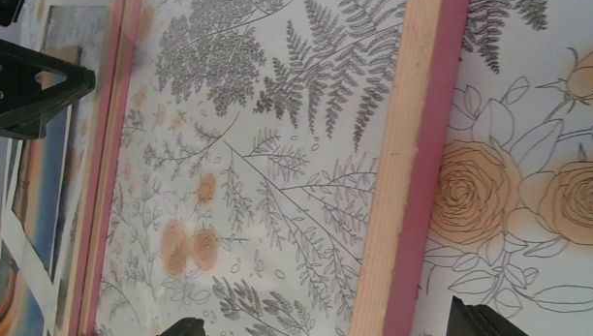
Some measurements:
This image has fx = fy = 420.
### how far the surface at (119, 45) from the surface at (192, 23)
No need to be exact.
0.12 m

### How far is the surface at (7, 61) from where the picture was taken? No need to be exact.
0.33 m

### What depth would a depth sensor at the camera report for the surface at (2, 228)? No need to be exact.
0.68 m

